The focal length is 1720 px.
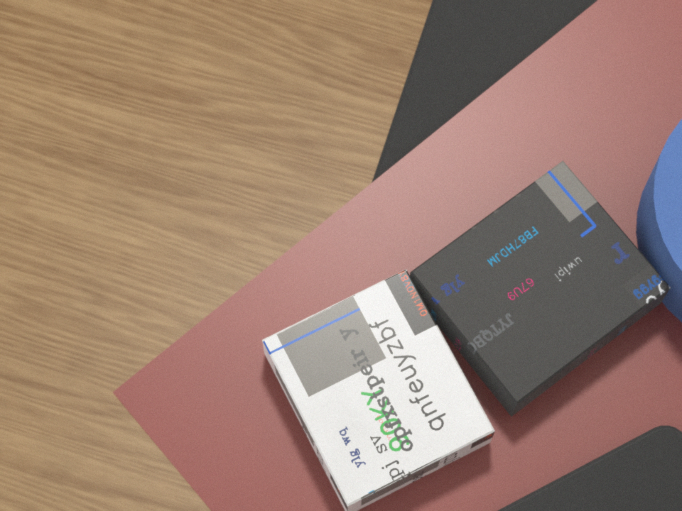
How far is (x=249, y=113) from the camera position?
5.617 ft

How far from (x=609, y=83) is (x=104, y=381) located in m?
0.912

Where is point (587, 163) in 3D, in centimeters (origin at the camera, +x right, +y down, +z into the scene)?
(11.5, -4.3, 80.1)

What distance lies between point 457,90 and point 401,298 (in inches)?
4.65

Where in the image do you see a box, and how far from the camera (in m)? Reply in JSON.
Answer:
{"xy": [538, 287], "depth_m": 0.755}

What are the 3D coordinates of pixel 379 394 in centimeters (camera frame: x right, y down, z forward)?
(1.6, 6.0, 74.2)

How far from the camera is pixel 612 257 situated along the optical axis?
0.759 metres

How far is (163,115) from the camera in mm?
1712

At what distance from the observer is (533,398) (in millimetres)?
763

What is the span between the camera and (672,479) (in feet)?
2.455

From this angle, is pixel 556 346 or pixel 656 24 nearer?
pixel 556 346

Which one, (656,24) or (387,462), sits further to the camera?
(656,24)

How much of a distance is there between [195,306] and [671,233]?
0.957 m

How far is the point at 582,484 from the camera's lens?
748 millimetres

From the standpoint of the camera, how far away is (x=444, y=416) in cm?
73.9

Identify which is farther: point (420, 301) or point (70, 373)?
point (70, 373)

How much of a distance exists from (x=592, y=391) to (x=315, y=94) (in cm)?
98.5

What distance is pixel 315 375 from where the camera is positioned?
0.744 metres
